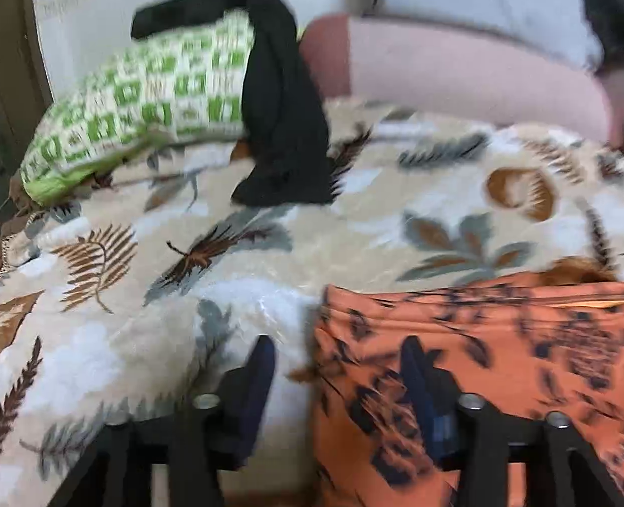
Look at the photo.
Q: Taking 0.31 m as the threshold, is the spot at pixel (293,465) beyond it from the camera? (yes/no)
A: no
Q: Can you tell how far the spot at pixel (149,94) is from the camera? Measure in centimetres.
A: I'd estimate 33.2 cm.
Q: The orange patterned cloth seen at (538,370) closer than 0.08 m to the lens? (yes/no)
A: no
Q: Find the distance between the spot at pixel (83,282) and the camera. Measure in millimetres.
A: 278 mm or so.
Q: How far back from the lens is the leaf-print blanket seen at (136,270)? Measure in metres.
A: Depth: 0.286 m.
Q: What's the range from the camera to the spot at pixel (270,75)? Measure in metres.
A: Looks like 0.363 m.
